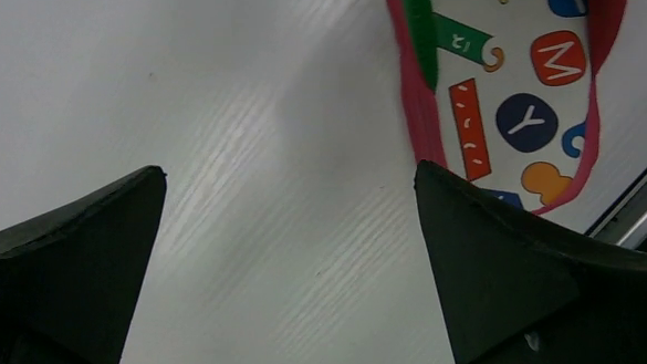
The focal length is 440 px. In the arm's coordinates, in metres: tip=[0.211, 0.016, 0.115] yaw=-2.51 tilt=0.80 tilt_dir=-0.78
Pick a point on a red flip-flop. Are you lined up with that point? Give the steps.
Red flip-flop: pixel (512, 50)
Spot straight below the gripper: (322, 139)
Error right in the picture ≈ 0.087 m
Error up in the picture ≈ 0.044 m
Picture right, in the arm's axes = (cos(yaw), sin(yaw)) = (cos(-2.51), sin(-2.51)) = (-0.807, -0.590)
Picture up, in the arm's axes = (-sin(yaw), cos(yaw)) = (0.590, -0.807)
Move = error right * picture right + error up * picture up = 0.087 * (-0.807, -0.590) + 0.044 * (0.590, -0.807) = (-0.044, -0.087) m
Target = tip + move = (0.211, 0.016) + (-0.044, -0.087) = (0.167, -0.071) m
Length of the move = sqrt((-0.044)^2 + (-0.087)^2) = 0.097 m
Lined up (within 0.02 m)? 0.097 >= 0.02, so no
